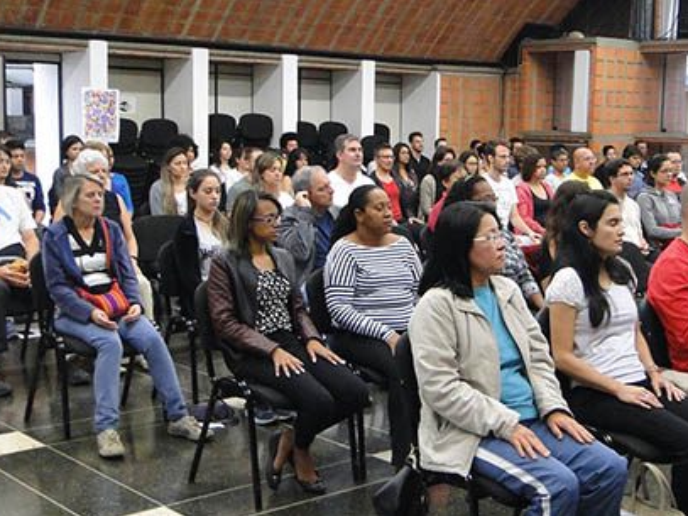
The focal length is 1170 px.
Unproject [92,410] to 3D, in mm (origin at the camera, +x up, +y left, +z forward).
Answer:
(-714, 1179, 5549)

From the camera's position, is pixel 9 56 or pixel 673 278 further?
pixel 9 56

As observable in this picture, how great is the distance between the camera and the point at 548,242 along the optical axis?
207 inches

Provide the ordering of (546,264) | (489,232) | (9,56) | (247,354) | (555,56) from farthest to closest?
(555,56)
(9,56)
(546,264)
(247,354)
(489,232)

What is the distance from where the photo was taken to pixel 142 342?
5.03 m

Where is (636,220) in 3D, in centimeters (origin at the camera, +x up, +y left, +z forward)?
(24, -189, 745)

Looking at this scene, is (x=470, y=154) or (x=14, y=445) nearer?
(x=14, y=445)

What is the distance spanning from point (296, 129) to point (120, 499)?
32.2 ft

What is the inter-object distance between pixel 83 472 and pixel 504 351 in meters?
2.02

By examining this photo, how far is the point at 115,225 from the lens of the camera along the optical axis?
531 cm

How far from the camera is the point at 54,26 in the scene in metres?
11.6

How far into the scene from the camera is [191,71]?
41.9 feet

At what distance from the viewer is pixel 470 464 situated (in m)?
3.12

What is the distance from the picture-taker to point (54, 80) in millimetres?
12231

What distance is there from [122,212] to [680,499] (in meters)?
4.44

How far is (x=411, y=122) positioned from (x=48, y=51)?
219 inches

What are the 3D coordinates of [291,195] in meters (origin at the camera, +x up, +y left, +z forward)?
(0.41, 0.34, 7.72)

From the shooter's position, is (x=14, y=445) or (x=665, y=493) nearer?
(x=665, y=493)

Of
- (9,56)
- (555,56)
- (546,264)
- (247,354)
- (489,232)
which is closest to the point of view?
(489,232)

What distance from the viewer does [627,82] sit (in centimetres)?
1530

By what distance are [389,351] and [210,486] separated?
2.78ft

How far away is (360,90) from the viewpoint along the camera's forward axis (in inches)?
570

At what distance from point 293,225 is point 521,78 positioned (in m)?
10.7
